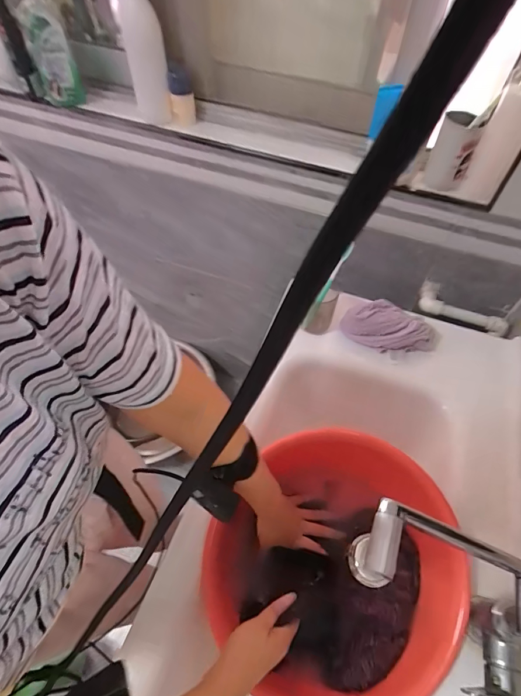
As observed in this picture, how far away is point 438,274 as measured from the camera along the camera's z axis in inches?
37.51

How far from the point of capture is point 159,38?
0.789 m

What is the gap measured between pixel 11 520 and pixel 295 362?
561mm

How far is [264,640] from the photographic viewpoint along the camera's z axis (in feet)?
1.284

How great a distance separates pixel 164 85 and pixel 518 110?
716 mm

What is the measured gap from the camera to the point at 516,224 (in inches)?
31.17

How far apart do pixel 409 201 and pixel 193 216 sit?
587mm

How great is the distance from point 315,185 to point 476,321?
521 mm

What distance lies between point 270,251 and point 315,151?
0.295 metres

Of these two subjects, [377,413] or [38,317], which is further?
[377,413]

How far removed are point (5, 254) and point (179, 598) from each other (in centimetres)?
49.4

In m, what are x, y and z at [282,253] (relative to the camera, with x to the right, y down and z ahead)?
(0.069, -0.274, 1.095)

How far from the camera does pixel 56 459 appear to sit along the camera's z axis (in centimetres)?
27.1

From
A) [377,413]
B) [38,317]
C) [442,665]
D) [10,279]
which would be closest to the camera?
[10,279]

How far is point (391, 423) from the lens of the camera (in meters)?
0.706

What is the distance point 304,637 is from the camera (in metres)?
0.505

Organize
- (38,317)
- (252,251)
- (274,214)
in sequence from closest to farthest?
1. (38,317)
2. (274,214)
3. (252,251)

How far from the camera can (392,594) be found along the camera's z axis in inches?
20.59

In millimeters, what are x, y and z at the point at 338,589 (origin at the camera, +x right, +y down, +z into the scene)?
(115, 353, 516)

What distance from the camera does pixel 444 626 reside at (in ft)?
1.526

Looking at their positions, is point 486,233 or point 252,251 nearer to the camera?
point 486,233

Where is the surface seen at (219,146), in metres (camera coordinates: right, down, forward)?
(-0.094, -0.487, 0.929)

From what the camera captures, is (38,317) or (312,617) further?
(312,617)
